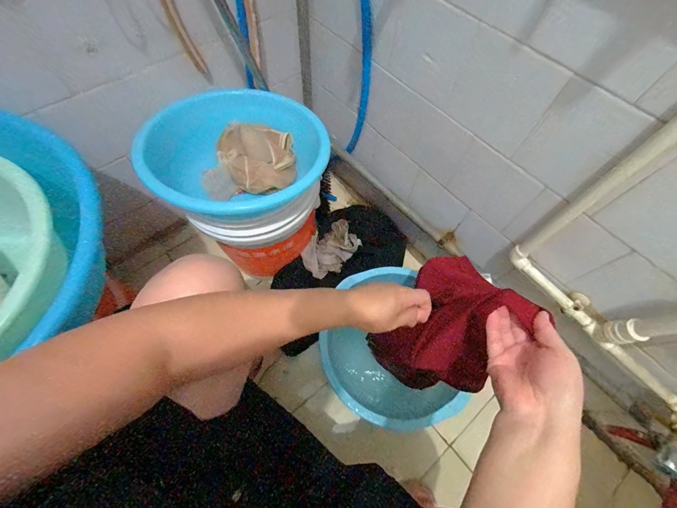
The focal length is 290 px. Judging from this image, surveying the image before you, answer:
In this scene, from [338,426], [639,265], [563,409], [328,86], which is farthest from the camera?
[328,86]

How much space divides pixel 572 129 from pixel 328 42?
1.984 feet

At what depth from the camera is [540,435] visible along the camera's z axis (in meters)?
0.244

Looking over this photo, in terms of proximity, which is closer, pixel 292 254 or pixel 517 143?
pixel 517 143

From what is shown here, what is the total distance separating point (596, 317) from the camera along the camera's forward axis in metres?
0.540

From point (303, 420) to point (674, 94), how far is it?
859mm

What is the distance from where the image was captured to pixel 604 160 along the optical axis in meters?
0.398

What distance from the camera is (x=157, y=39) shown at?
60.6 centimetres

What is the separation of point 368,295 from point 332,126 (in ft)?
2.364

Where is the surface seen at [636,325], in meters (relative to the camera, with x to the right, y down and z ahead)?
(0.457, 0.110, 0.451)

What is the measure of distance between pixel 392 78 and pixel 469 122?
0.189 metres

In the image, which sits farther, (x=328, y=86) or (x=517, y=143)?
(x=328, y=86)

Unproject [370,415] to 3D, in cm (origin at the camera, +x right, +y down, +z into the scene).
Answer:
(6.8, 34.6, 62.7)

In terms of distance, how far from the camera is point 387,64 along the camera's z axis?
597 mm

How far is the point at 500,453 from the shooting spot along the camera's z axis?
25.3 centimetres

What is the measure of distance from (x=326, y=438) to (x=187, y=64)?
3.092 feet

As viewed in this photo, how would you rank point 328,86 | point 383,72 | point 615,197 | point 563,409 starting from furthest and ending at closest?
point 328,86
point 383,72
point 615,197
point 563,409

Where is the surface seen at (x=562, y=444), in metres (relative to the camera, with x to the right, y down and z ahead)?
(0.181, 0.154, 0.237)

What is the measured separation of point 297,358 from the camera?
79.5 centimetres

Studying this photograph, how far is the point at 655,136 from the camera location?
333 millimetres

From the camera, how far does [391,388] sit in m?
0.646

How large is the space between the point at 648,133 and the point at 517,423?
1.196 feet

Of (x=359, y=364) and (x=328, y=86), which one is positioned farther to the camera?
(x=328, y=86)
